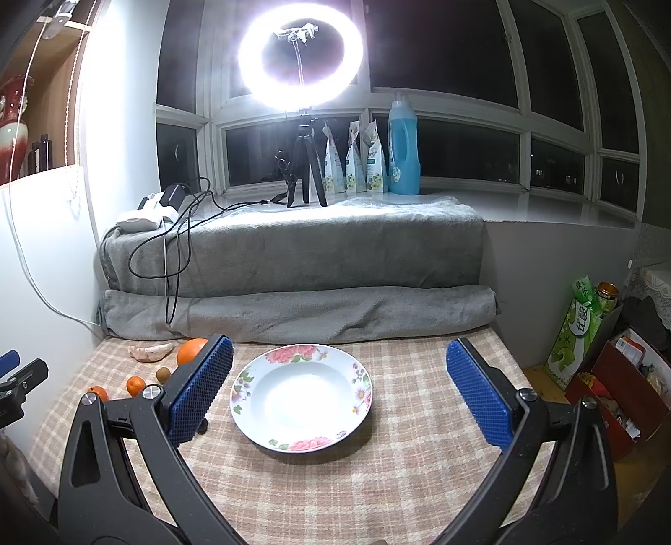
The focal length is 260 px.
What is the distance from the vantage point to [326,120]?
3.351 feet

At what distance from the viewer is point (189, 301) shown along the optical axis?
16.88 inches

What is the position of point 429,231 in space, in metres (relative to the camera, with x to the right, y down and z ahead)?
(0.152, -0.055, 0.408)

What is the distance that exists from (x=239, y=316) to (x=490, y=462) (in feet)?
1.404

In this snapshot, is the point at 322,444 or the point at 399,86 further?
the point at 399,86

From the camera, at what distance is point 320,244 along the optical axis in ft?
1.374

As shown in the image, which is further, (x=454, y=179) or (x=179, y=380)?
(x=454, y=179)

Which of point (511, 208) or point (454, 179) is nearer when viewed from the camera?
point (511, 208)

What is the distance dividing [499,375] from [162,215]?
23.87 inches

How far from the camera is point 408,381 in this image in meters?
0.332

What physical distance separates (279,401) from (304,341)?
0.127 metres

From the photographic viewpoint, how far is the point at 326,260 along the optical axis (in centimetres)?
42.9

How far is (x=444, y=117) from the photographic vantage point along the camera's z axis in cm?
100.3

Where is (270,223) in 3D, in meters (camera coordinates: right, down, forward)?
(-0.110, -0.068, 0.411)

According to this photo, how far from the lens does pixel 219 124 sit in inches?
38.50

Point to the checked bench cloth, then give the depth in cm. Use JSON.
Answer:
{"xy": [377, 474], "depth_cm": 20.3}

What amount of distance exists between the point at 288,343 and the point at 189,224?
0.279m

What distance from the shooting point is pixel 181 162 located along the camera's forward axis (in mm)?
905
